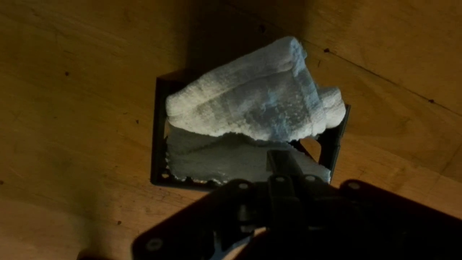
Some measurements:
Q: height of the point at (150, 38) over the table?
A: Its height is 0.0 cm.
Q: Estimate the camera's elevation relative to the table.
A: The camera is at 31.3 cm.
